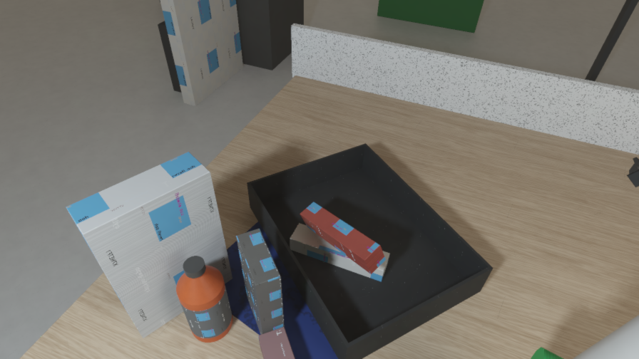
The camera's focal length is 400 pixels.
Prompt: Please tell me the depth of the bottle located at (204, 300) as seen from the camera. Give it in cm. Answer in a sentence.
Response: Looking through the camera, the bottle located at (204, 300) is about 58.5 cm away.

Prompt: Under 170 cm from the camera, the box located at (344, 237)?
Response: Yes.

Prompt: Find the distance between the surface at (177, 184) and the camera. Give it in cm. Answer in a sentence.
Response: The distance between the camera and the surface at (177, 184) comes out to 55.0 cm.

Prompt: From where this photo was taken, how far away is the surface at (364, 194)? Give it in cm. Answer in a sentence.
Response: The camera is separated from the surface at (364, 194) by 93.1 cm.

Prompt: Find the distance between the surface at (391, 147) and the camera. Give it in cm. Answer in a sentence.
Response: From where the picture was taken, the surface at (391, 147) is about 106.7 cm away.

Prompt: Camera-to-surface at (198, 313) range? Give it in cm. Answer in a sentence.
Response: Looking through the camera, the surface at (198, 313) is about 60.0 cm away.

